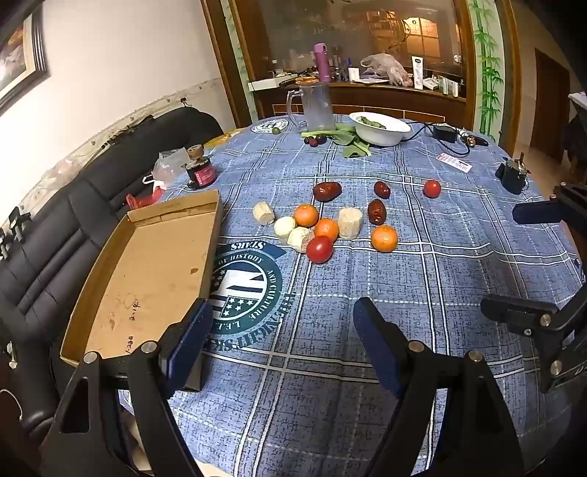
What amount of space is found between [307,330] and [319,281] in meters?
0.059

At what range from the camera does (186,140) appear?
46.90 inches

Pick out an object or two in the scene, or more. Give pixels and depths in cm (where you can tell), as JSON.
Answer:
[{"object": "blue checked woven cloth", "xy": [422, 294], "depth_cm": 20.3}, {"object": "frosted clear plastic jug", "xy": [317, 106]}]

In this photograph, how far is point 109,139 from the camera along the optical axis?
0.955 meters

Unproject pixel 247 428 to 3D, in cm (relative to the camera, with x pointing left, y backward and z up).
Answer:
(2.9, -13.7, -15.5)

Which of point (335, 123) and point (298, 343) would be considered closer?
point (298, 343)

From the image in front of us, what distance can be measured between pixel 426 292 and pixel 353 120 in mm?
399

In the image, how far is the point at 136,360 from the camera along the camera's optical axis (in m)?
0.059

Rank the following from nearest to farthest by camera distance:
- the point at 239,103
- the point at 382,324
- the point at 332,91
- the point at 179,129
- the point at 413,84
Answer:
the point at 382,324, the point at 413,84, the point at 332,91, the point at 179,129, the point at 239,103

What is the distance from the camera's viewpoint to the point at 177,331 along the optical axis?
7.9cm

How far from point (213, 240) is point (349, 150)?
361mm

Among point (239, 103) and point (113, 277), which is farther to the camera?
point (239, 103)

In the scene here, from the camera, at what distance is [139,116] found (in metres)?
1.073

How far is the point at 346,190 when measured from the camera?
1.170 ft

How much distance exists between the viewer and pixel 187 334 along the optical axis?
0.078 m

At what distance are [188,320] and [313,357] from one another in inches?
5.39

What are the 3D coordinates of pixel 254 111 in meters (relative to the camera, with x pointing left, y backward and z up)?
(0.213, -1.484, 0.958)

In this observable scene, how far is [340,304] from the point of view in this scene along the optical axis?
0.704ft
